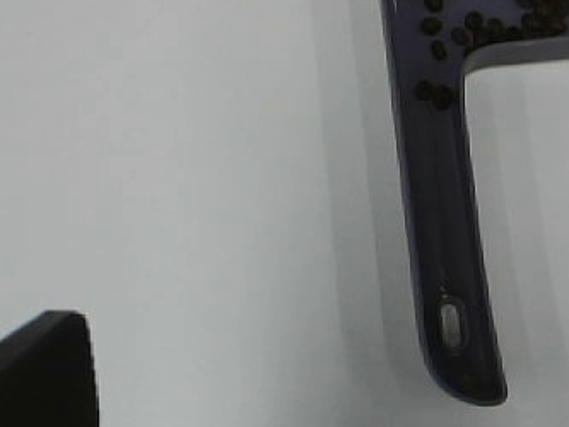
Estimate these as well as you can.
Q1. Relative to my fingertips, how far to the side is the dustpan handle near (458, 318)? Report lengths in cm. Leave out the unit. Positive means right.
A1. 2.8

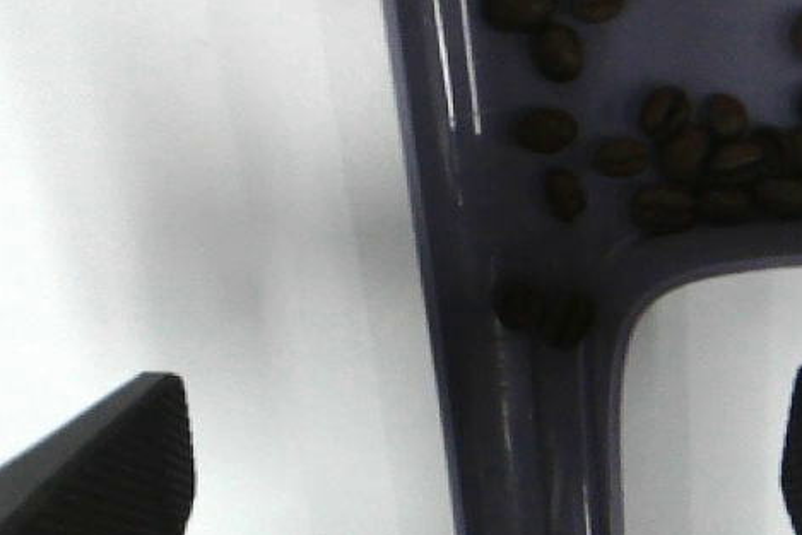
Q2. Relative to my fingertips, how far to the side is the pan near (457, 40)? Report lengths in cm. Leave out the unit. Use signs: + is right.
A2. -0.4

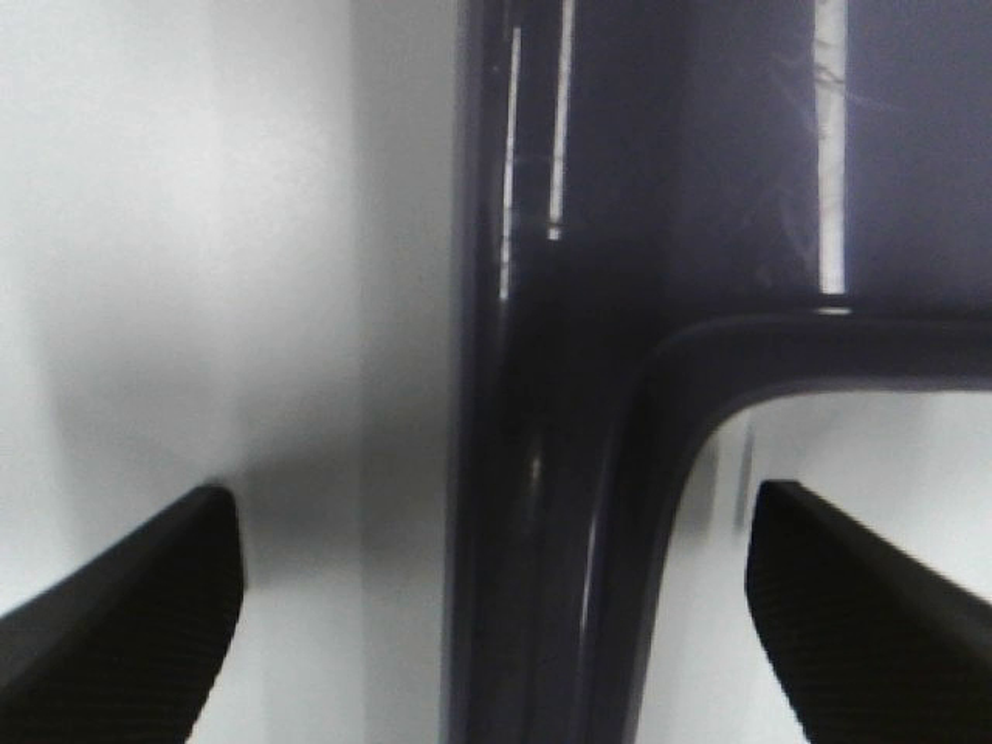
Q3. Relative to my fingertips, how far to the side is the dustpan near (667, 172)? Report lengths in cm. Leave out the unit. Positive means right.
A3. 2.6

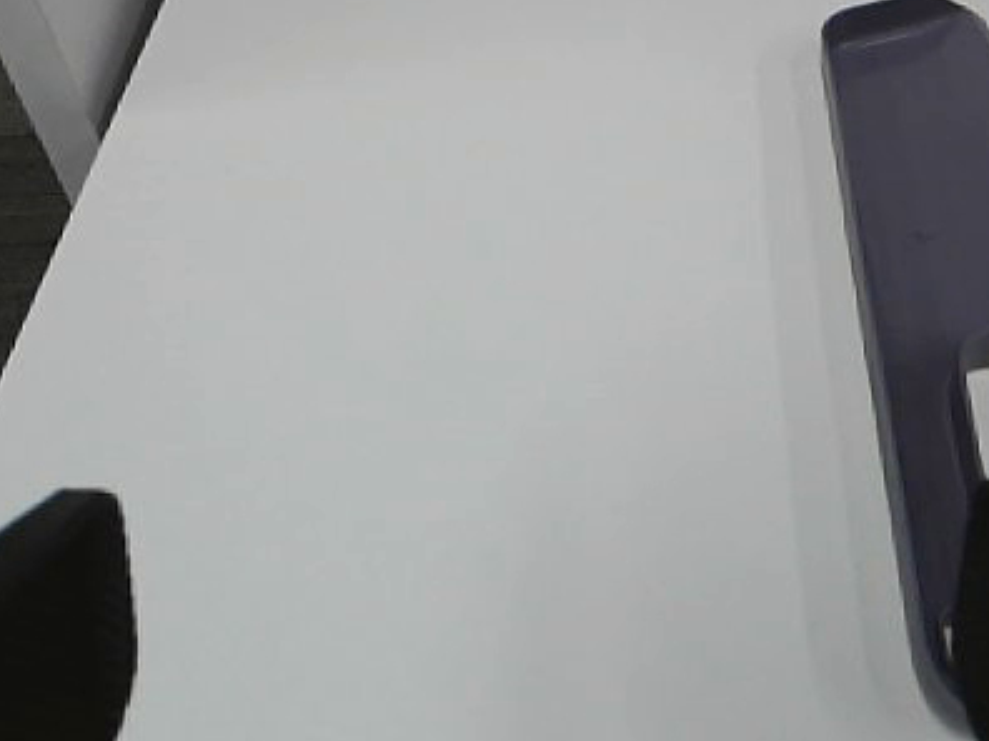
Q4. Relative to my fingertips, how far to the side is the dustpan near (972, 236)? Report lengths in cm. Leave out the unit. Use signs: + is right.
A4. 17.4

